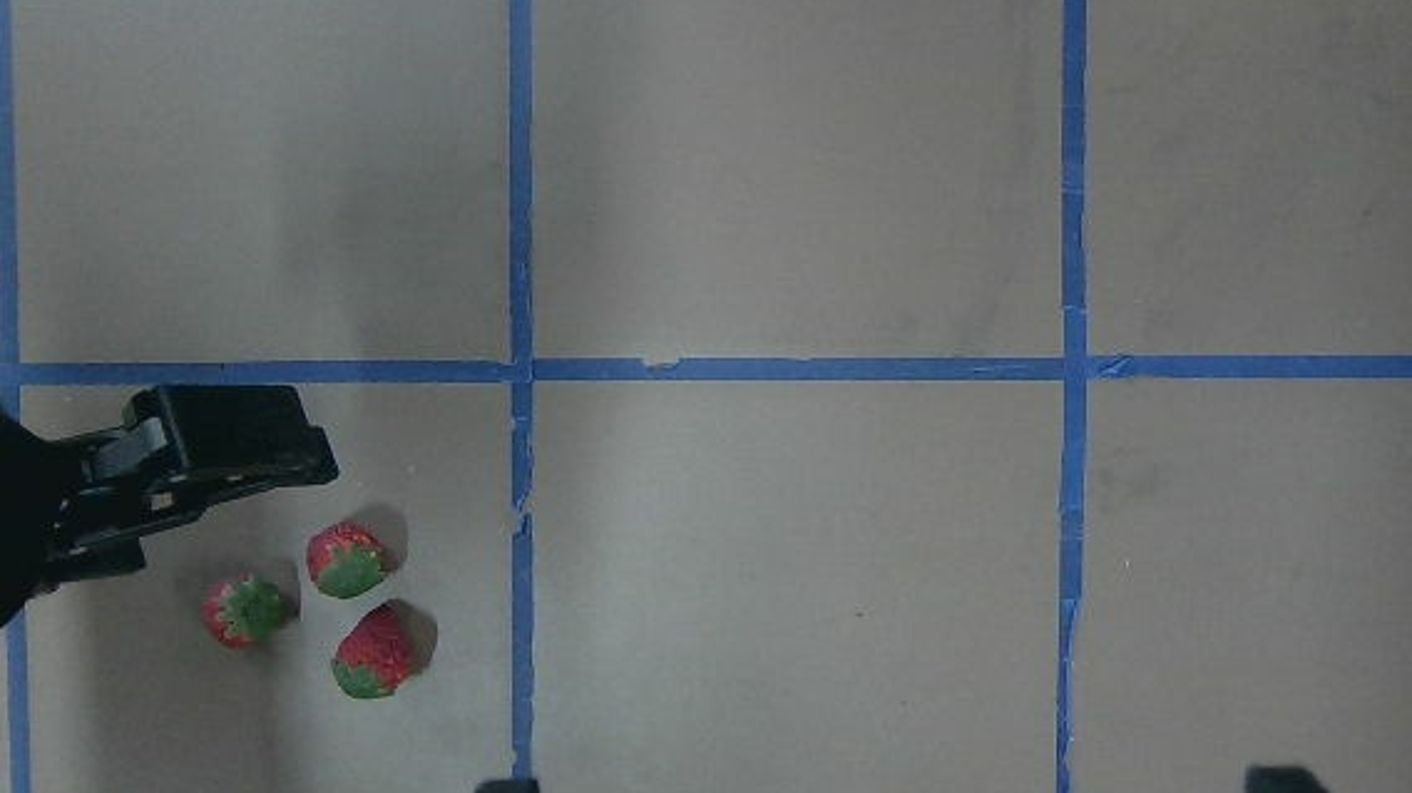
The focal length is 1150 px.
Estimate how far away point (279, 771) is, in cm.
52.9
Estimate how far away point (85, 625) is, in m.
0.531
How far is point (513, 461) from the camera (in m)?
0.516
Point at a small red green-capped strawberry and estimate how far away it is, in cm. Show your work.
Pixel: (244, 607)
Edges: (215, 582), (268, 635)
Size in the image = sqrt((268 - 215)**2 + (635 - 582)**2) = 75 px
Real size ~ 3.2 cm
Depth = focal length * real size / size in the image = 1150 * 3.2 / 75 = 49.1 cm
